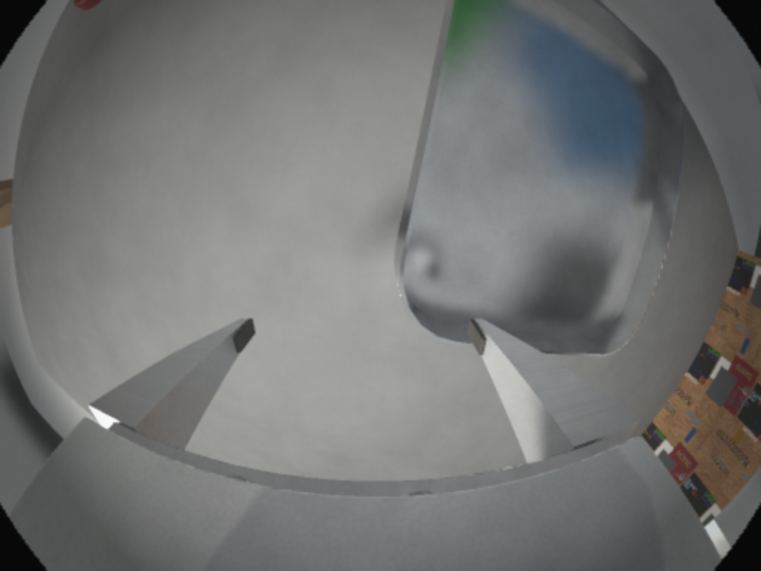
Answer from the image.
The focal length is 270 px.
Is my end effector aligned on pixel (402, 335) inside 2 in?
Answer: yep
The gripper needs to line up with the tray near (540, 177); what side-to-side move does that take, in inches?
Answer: 4.2 in to the right or so.
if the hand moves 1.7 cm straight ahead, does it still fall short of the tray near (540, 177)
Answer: yep
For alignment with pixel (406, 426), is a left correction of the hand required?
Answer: nope
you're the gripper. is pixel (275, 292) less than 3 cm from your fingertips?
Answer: nope
